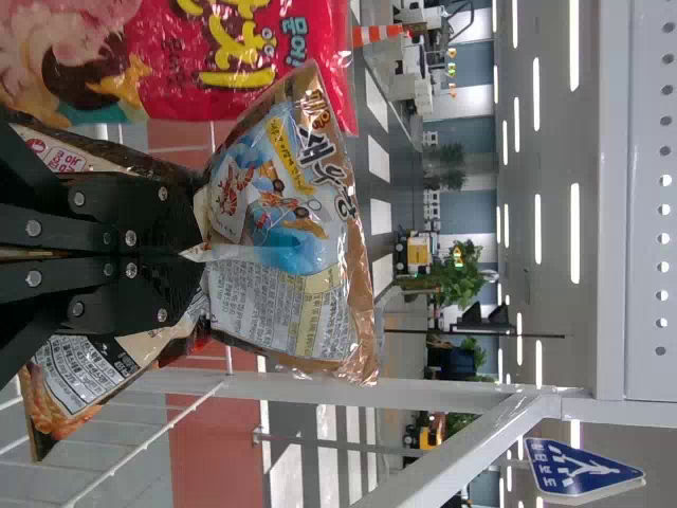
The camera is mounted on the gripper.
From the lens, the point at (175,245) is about 15.6 cm away.
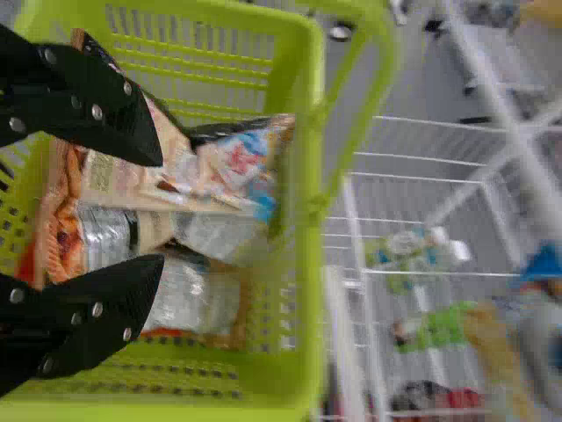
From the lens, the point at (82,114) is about 11.5 cm away.
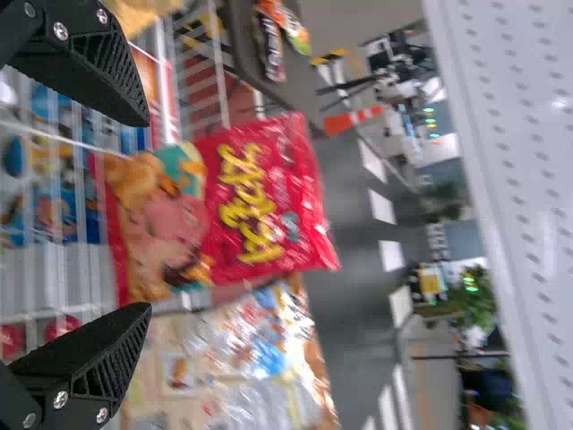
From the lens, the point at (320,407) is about 35.2 cm away.
